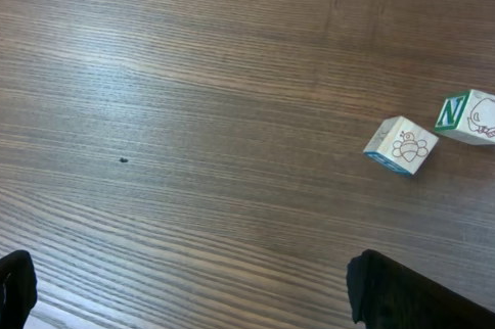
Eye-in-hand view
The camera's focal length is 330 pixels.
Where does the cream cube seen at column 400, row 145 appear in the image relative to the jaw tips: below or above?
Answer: Above
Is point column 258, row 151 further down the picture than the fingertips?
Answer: No
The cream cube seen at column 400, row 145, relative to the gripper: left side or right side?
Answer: Right
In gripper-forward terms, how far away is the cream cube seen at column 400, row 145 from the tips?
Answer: 13.6 centimetres
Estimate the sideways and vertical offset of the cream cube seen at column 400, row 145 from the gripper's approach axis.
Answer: Right by 14.0 centimetres; down by 2.4 centimetres
